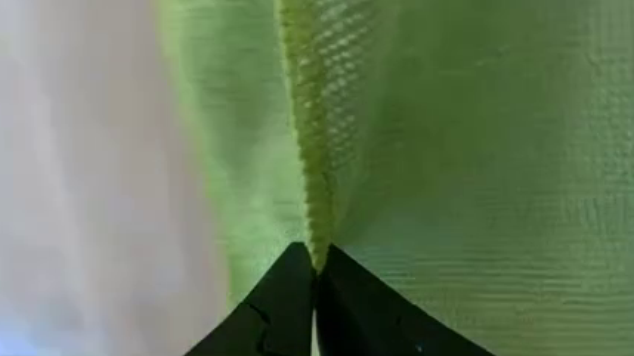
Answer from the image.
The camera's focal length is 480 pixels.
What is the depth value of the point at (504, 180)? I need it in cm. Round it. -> 11 cm.
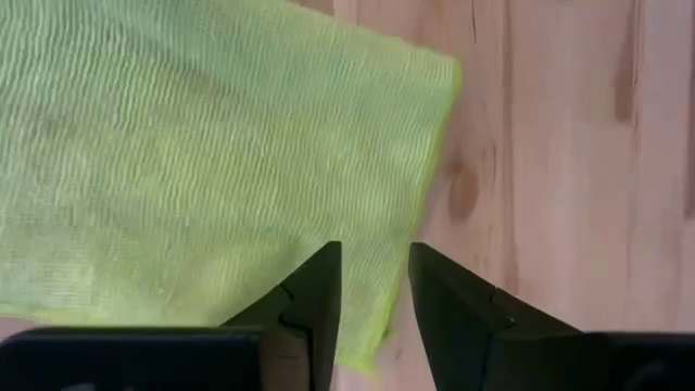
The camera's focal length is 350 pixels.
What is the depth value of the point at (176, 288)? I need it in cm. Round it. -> 13 cm.
